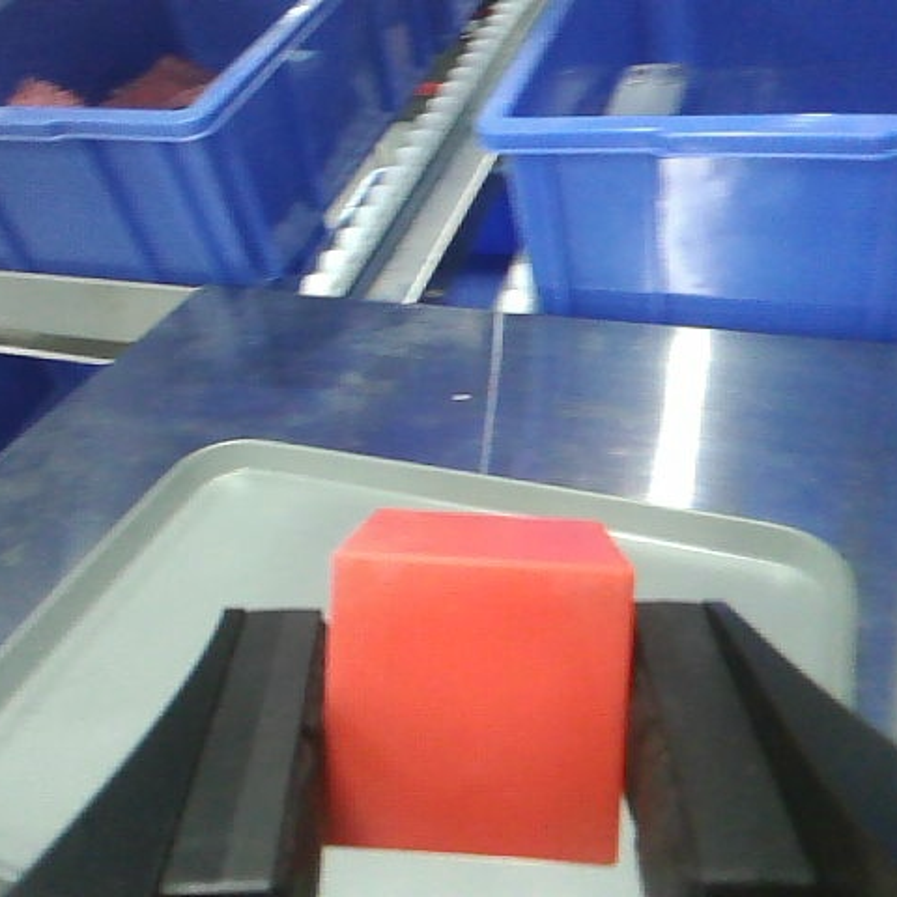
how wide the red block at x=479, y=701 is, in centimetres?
3.5cm.
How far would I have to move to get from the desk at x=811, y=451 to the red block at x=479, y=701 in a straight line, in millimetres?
408mm.
